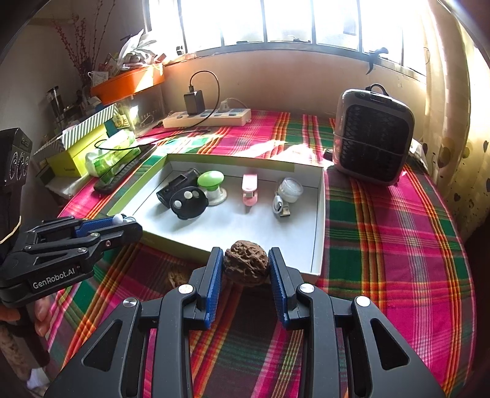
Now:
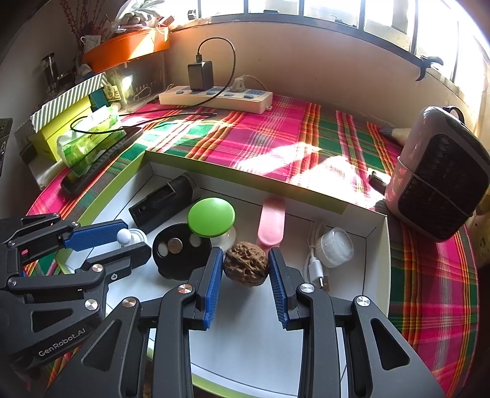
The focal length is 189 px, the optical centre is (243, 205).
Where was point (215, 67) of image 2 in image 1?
[204, 94]
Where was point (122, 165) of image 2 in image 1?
[145, 169]
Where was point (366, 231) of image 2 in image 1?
[316, 183]
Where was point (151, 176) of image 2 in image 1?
[170, 172]
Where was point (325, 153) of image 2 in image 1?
[289, 144]
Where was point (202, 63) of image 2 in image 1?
[194, 93]
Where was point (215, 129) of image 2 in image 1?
[210, 139]
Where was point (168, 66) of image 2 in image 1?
[165, 96]
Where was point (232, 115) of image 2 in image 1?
[222, 129]
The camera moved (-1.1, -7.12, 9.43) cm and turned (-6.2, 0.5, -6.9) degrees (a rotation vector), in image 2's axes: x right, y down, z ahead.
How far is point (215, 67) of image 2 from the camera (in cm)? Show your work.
Match in image 1: (204, 94)
Lens distortion: too large to triangulate
Depth ≈ 40.9 cm
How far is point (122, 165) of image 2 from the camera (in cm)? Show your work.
Match in image 1: (145, 169)
Lens distortion: too large to triangulate
Depth ≈ 21.8 cm
